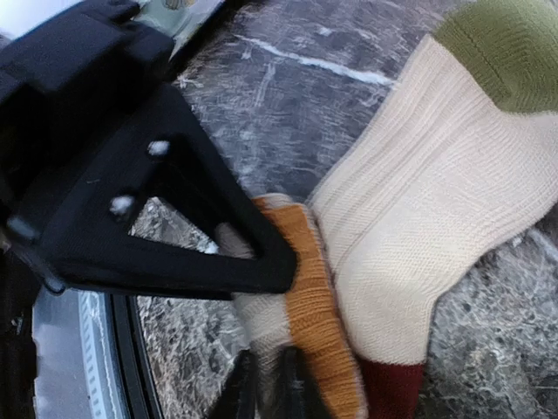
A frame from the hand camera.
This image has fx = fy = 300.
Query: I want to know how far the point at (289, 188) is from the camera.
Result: ~14.0 centimeters
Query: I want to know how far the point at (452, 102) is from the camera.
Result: ~9.2 centimeters
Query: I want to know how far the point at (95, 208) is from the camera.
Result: ~6.0 centimeters
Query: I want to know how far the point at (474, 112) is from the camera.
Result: ~8.6 centimeters
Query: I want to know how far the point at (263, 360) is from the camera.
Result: ~8.6 centimeters
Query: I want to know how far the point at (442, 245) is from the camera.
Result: ~8.2 centimeters
